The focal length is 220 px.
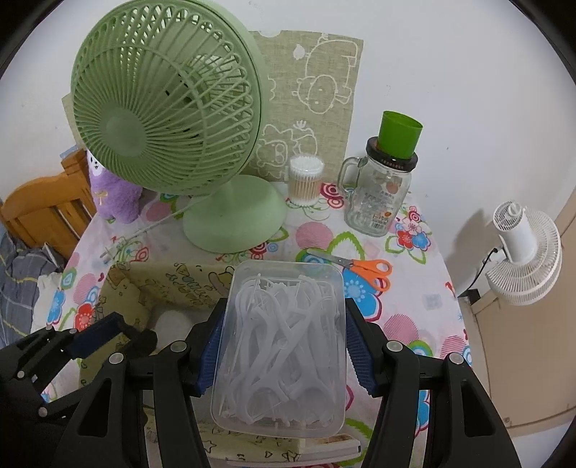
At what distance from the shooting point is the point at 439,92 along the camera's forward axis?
0.253 m

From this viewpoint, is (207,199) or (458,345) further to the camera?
(207,199)

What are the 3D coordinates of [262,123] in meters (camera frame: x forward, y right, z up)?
(0.149, -0.018, 0.093)

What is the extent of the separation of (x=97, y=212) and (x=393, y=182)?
58.7 centimetres

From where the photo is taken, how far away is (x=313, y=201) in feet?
1.213

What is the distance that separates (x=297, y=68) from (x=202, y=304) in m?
0.350

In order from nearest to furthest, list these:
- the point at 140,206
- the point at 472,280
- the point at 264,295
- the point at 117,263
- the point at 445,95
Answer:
the point at 264,295, the point at 117,263, the point at 445,95, the point at 140,206, the point at 472,280

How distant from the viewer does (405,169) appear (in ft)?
0.760

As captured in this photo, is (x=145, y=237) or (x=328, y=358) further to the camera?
(x=145, y=237)

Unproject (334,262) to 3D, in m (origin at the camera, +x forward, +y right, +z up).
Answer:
(0.303, 0.067, -0.023)

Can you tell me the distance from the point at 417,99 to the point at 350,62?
138 millimetres

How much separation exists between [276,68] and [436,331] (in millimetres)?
444

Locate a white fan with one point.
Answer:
[525, 252]

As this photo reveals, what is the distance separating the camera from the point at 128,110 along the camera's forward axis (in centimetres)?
10.6

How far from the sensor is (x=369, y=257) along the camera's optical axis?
31.0 cm

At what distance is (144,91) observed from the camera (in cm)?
9.6

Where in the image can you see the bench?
[42, 201]

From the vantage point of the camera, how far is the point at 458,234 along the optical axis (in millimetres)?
550

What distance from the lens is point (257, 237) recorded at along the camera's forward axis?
32.0 cm
